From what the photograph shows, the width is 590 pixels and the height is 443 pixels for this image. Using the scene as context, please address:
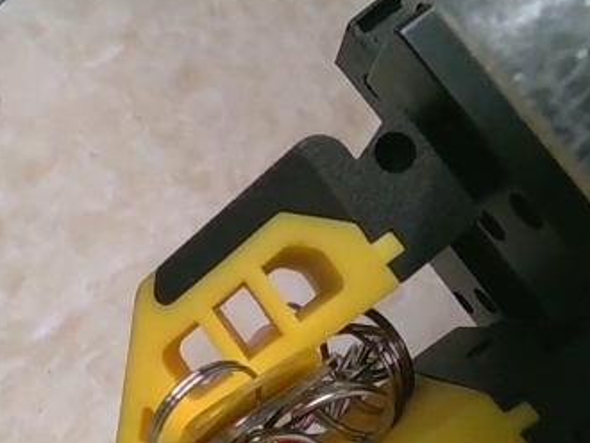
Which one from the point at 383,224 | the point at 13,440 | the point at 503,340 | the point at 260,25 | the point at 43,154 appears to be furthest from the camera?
the point at 260,25

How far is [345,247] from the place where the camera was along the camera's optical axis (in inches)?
4.10

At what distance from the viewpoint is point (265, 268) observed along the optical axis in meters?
0.110

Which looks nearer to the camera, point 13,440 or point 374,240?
point 374,240

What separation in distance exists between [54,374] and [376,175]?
228 millimetres

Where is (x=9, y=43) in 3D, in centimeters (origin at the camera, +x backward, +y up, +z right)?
(-34.5, 8.9, -14.2)

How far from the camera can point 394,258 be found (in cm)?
10.3

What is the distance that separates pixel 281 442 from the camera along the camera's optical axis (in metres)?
0.111

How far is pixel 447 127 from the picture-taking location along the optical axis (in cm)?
11.0

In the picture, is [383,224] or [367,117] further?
[367,117]

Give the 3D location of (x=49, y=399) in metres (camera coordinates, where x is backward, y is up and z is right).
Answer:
(-0.284, -0.074, -0.102)

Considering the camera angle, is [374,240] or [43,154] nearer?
[374,240]

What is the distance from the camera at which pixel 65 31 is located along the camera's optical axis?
366 millimetres

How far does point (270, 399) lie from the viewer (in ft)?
0.375

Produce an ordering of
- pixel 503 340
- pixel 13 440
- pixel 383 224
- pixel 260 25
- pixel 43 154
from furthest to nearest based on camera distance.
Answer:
pixel 260 25 > pixel 43 154 > pixel 13 440 > pixel 503 340 > pixel 383 224

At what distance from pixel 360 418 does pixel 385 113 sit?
0.053 meters

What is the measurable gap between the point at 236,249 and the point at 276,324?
13 mm

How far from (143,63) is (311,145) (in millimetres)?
302

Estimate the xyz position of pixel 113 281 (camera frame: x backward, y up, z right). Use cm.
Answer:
(-32.1, -2.8, -8.4)

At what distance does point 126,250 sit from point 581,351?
0.852 feet

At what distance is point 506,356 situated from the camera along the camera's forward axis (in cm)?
11.6

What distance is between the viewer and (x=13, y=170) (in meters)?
0.318

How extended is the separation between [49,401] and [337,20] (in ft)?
1.046
